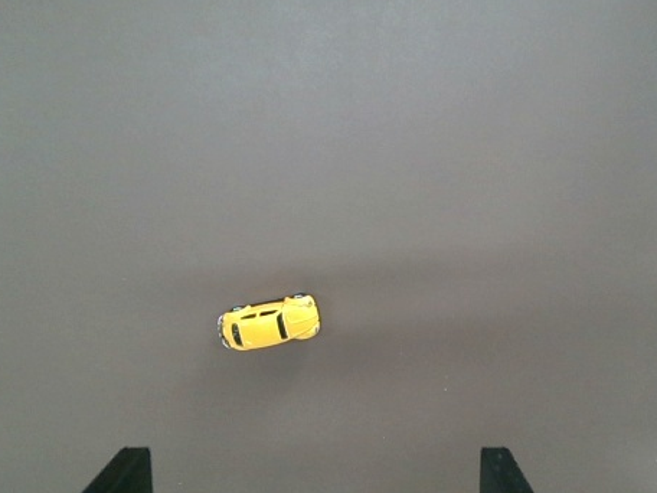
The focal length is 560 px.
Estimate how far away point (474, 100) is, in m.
0.583
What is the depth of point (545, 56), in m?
0.575
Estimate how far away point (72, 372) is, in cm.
64.0
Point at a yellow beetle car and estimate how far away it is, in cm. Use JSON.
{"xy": [267, 323], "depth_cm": 59.9}
